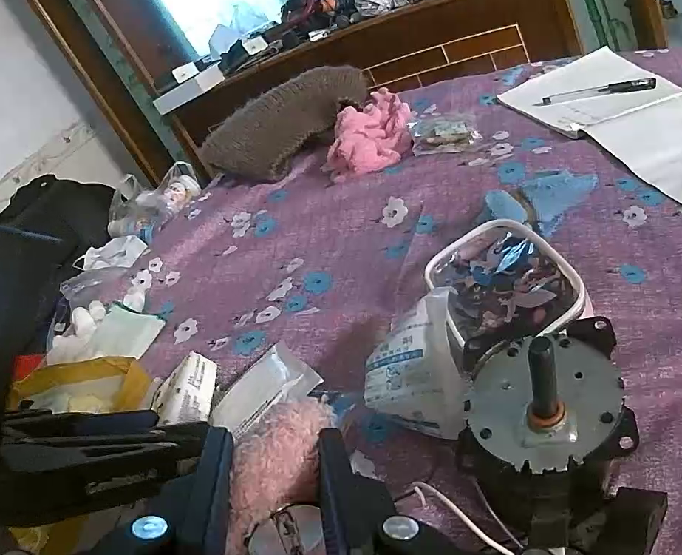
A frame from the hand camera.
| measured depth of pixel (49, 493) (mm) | 105 |
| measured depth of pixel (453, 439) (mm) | 173 |
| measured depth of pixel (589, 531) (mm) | 128 |
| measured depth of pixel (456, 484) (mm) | 170 |
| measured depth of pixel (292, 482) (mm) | 106 |
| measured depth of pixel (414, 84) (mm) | 1054 |
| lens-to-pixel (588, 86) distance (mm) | 417 |
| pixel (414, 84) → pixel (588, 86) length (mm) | 695 |
